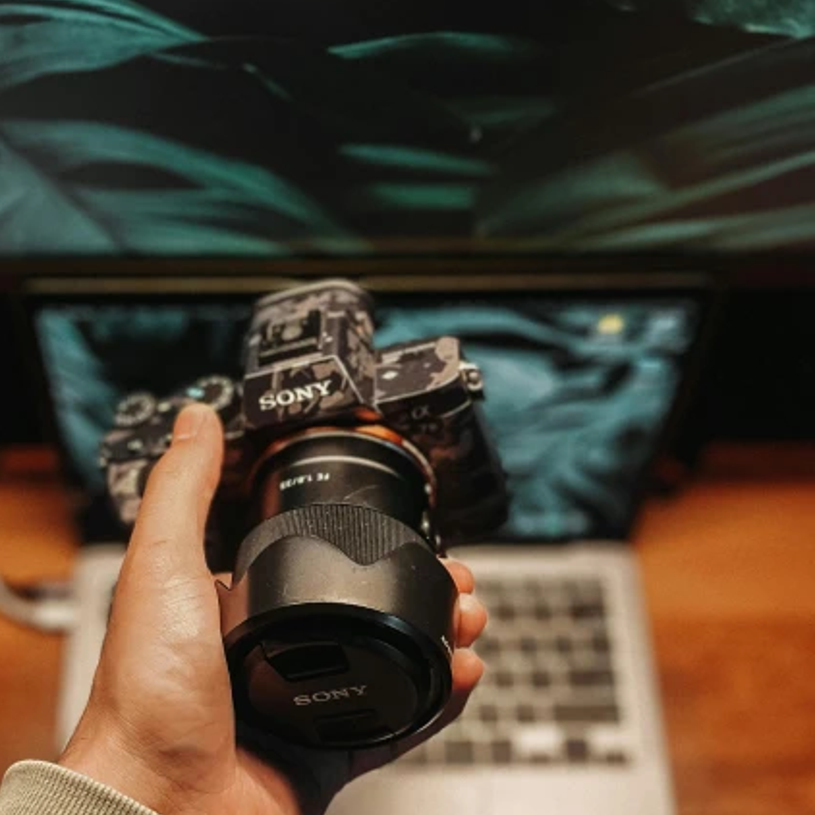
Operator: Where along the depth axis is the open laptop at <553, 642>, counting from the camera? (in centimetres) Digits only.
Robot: 72.6
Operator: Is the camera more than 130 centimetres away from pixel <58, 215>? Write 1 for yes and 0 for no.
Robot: 0
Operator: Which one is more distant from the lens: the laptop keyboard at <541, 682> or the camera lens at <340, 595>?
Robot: laptop keyboard
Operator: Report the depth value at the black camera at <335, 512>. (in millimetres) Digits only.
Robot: 521
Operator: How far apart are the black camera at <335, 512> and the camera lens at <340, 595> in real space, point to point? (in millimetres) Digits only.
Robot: 36
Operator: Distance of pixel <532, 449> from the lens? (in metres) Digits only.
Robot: 0.743
